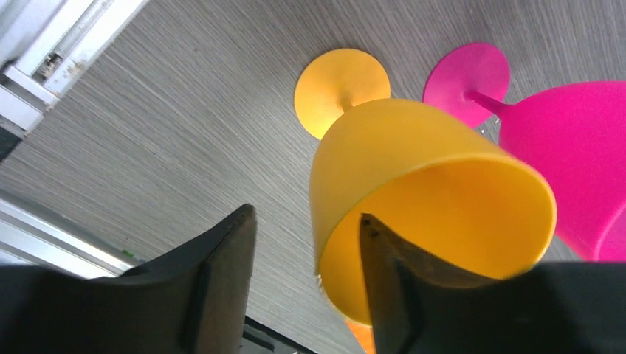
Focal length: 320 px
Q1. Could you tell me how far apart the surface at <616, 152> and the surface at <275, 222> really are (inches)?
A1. 10 in.

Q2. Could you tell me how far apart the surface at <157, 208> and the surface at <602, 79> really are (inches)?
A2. 16 in.

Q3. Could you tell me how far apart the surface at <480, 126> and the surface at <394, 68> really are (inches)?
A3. 4 in.

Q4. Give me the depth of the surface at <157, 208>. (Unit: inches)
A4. 11 in.

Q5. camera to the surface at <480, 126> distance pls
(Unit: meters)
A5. 0.28 m.

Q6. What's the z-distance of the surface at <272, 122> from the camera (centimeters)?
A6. 25 cm.

